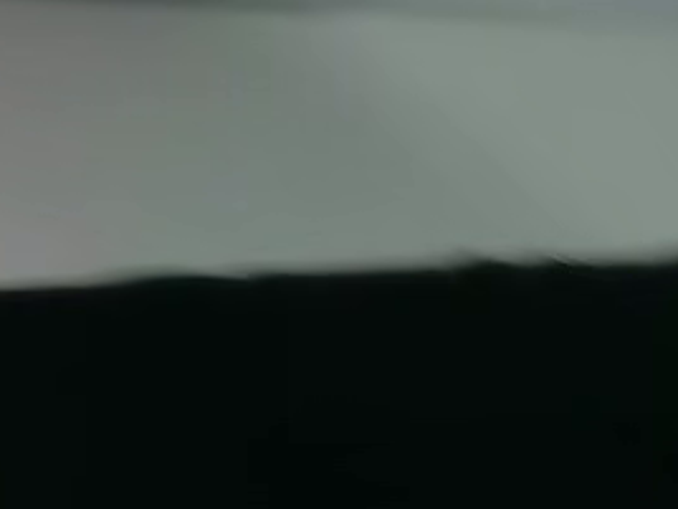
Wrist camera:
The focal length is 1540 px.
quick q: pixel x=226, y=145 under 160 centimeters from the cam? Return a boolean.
True
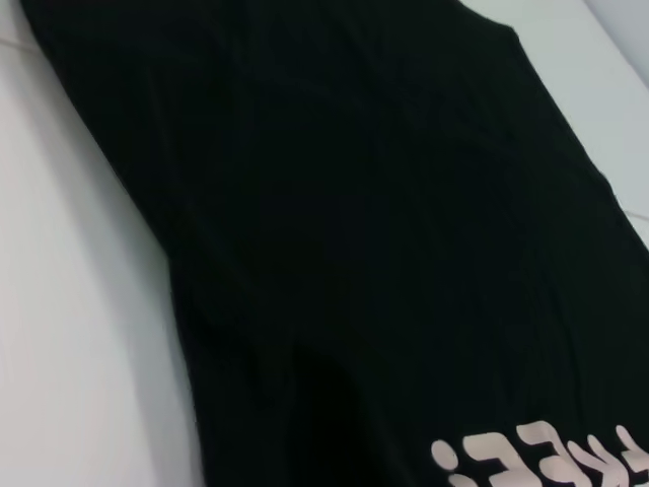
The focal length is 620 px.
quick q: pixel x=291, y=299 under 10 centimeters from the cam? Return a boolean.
False
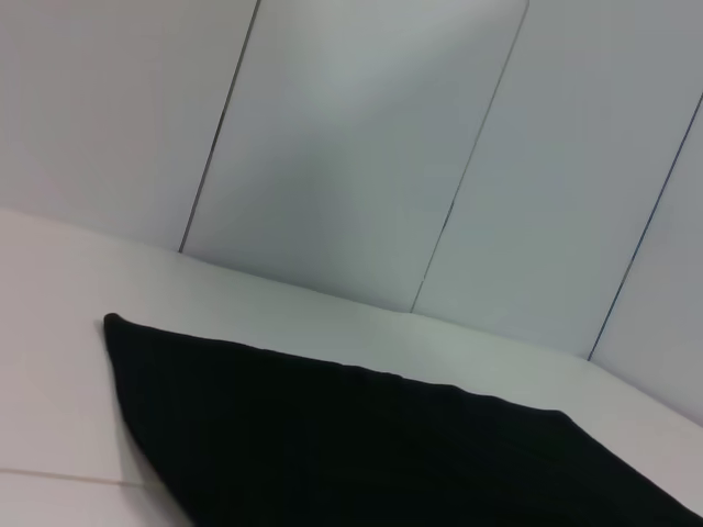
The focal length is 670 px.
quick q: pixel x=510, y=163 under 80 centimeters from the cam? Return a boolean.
False
